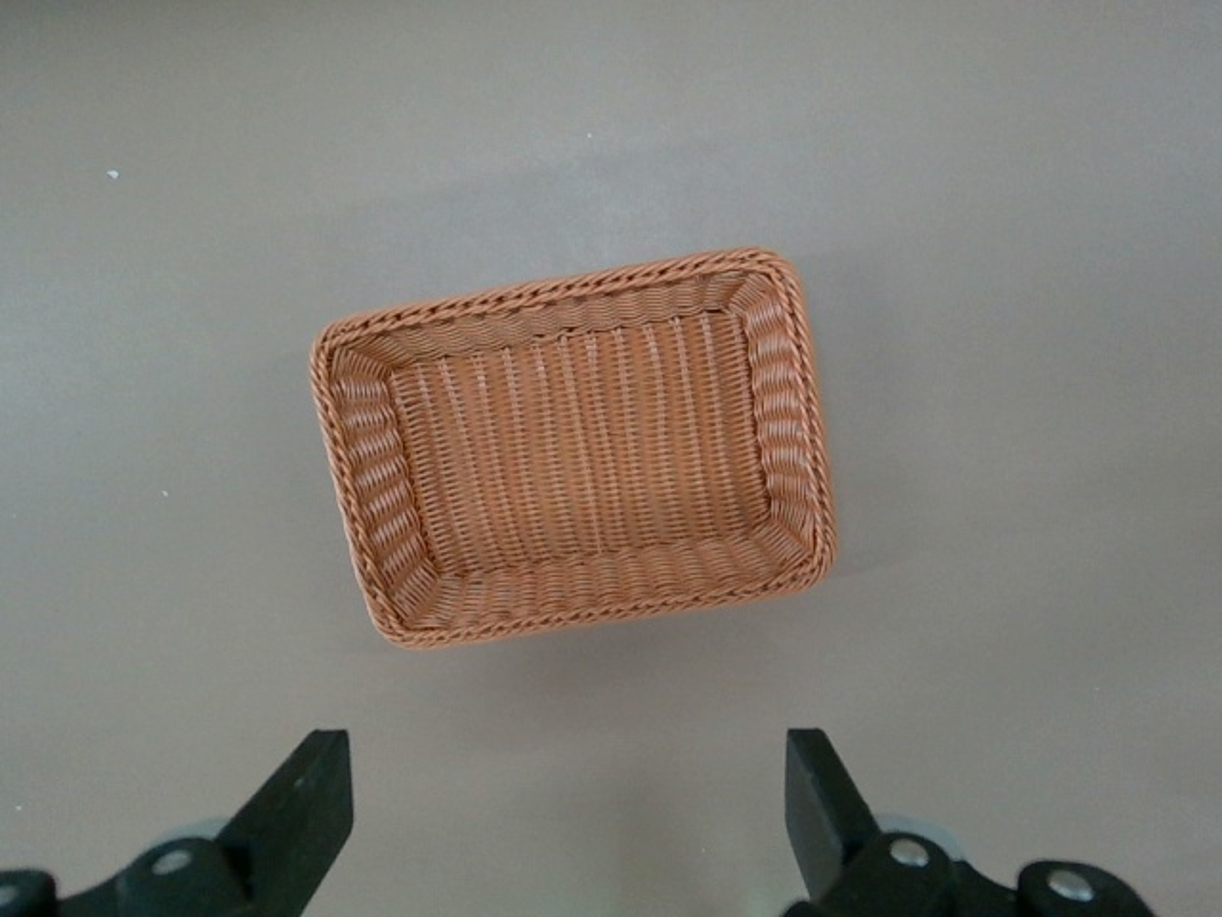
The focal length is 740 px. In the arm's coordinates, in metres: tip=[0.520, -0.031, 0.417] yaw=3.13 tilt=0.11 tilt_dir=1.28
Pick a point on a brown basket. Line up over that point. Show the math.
Brown basket: at (592, 447)
Where the gripper would land: (619, 444)
Gap right in the picture ≈ -0.021 m
Gap up in the picture ≈ -0.003 m
Picture right, in the arm's axes = (cos(yaw), sin(yaw)) = (cos(3.13), sin(3.13)) = (-1.000, 0.012)
Picture up, in the arm's axes = (-sin(yaw), cos(yaw)) = (-0.012, -1.000)
Move = gap right × picture right + gap up × picture up = -0.021 × (-1.000, 0.012) + (-0.003) × (-0.012, -1.000) = (0.021, 0.003) m
Goal = tip + move = (0.520, -0.031) + (0.021, 0.003) = (0.541, -0.028) m
Length of the move = √(0.021² + 0.003²) = 0.021 m
Lined up already (within 0.02 m)? 0.021 ≥ 0.02, so no
